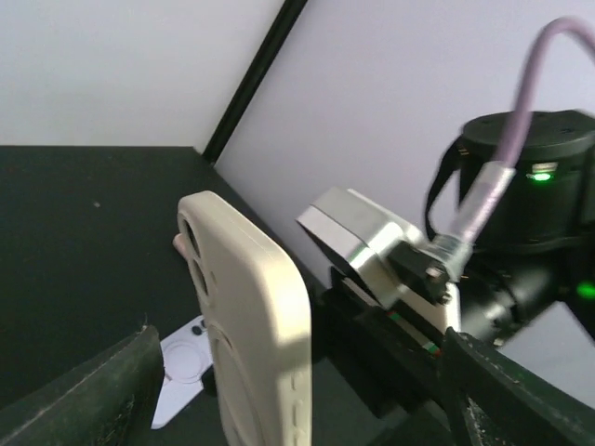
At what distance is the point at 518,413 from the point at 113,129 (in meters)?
0.743

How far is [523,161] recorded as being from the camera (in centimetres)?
16.3

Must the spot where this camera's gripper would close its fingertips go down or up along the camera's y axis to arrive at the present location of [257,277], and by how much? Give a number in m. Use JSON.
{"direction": "up", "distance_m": 0.019}

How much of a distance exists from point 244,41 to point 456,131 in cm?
44.2

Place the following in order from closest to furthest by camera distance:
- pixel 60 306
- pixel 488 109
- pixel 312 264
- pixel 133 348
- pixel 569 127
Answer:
pixel 133 348 < pixel 569 127 < pixel 60 306 < pixel 488 109 < pixel 312 264

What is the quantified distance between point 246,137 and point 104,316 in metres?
0.536

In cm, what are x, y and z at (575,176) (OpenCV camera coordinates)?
(12.7, -2.3, 16.6)

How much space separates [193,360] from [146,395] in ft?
1.323

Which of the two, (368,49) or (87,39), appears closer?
(87,39)

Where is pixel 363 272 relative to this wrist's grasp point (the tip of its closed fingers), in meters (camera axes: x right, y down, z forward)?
(0.023, -0.016, 0.039)

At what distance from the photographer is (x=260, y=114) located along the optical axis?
821 mm

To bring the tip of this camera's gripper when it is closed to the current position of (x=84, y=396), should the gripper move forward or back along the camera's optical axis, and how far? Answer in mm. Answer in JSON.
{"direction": "back", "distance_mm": 34}

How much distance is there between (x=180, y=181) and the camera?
71.7cm

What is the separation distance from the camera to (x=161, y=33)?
589 mm

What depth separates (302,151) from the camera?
785 millimetres

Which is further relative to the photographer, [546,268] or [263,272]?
[546,268]

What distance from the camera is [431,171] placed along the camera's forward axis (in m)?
0.659

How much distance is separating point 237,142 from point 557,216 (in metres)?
0.769

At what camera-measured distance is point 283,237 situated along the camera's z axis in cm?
84.9

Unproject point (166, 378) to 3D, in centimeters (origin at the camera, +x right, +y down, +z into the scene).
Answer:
(-3.1, 3.6, 8.6)

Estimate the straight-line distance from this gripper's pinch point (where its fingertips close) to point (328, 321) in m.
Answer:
0.102

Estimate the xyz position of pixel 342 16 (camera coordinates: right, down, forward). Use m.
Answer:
(0.083, -0.398, 0.688)

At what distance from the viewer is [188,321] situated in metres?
0.492

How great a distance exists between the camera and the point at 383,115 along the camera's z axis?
68.5 centimetres

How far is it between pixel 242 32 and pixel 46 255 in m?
0.528

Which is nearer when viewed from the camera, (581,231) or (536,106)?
(581,231)

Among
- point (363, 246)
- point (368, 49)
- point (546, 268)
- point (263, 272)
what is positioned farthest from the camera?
point (368, 49)
